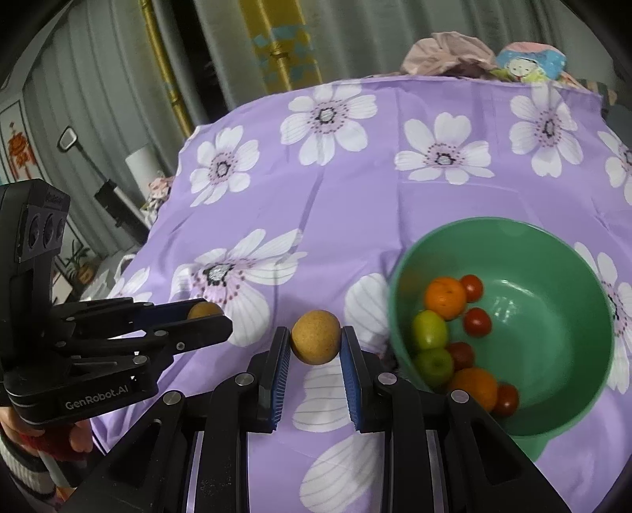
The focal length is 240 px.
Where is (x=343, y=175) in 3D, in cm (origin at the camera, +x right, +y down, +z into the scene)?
(6.2, -21.0, 50.3)

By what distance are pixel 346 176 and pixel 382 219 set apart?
0.200 metres

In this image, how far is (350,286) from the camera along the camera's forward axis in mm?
256

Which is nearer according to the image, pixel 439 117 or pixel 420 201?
pixel 420 201

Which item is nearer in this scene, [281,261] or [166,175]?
[281,261]

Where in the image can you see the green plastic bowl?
(552, 240)

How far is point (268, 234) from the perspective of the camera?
16.11 inches

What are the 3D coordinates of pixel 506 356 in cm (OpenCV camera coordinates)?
(17.8, 8.0, 16.4)

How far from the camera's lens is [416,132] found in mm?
469

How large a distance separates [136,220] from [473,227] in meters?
1.628

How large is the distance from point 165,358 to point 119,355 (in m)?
0.025

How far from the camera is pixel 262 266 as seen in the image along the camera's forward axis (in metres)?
0.303

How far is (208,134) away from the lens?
0.607 m

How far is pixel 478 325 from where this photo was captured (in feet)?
0.596

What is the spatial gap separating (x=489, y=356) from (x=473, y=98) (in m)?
0.550

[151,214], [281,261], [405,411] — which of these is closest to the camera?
[405,411]

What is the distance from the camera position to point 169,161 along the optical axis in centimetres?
107.0

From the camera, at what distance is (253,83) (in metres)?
0.811
